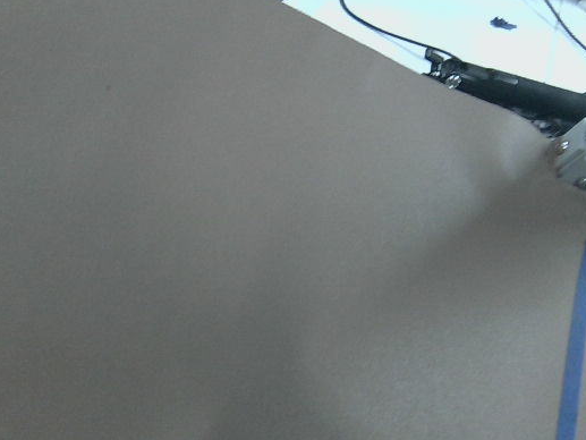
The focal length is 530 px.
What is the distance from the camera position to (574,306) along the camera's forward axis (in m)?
0.29

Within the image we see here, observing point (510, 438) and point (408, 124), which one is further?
point (408, 124)

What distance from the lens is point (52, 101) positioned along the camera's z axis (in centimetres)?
25.9

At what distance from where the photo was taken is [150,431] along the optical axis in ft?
0.67

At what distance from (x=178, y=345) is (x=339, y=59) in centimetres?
19.8

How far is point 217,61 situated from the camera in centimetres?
29.8

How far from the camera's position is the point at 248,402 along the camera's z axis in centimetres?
22.0

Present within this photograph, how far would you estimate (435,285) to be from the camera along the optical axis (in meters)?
0.27

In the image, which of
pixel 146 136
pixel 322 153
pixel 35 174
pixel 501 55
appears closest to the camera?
pixel 35 174

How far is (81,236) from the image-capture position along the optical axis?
0.23 m

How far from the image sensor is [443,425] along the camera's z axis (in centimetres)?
23.8

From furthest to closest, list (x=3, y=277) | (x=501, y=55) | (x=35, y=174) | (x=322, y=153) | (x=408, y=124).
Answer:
1. (x=501, y=55)
2. (x=408, y=124)
3. (x=322, y=153)
4. (x=35, y=174)
5. (x=3, y=277)

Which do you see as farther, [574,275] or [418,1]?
[418,1]

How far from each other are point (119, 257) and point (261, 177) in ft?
0.27

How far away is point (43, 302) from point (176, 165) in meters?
0.09

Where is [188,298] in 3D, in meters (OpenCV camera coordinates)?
(-0.046, 0.035, 0.233)

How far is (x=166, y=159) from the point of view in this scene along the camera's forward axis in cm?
26.1

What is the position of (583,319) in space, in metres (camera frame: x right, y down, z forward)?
(0.156, 0.054, 0.286)

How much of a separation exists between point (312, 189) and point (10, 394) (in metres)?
0.16

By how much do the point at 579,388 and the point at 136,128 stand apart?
259 millimetres

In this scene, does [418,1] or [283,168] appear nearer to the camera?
[283,168]

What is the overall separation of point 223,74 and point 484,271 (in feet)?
0.59

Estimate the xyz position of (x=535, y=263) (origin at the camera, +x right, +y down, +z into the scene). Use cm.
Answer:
(13.4, 2.4, 29.4)
